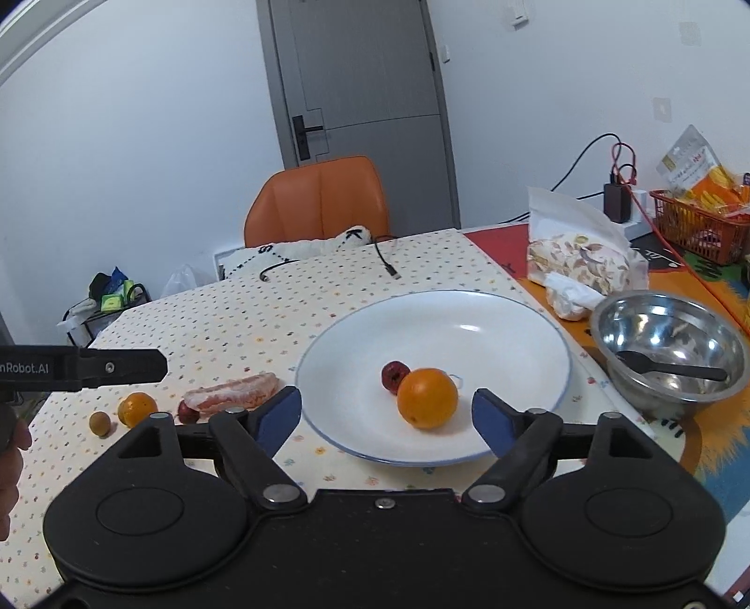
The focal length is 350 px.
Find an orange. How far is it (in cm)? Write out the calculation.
Pixel: (428, 398)
Opposite edges: (405, 420), (449, 376)
Apparent size = sqrt((449 - 405)^2 + (420 - 376)^2) = 62 px
Actual size: about 4.2 cm
Depth = focal length * actual size / apparent size = 350 * 4.2 / 62 = 23.7 cm
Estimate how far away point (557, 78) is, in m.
0.775
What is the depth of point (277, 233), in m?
1.048
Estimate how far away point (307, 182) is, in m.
1.026
